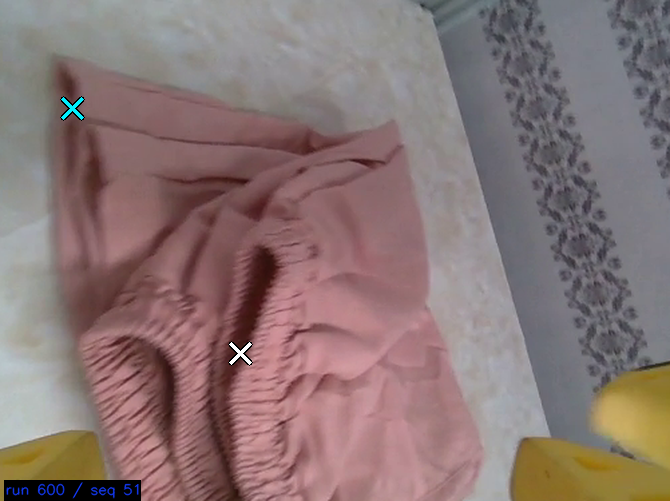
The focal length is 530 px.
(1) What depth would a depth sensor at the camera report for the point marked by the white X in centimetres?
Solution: 23.1
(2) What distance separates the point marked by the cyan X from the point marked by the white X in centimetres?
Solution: 14.1
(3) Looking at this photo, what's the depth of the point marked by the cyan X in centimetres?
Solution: 24.5
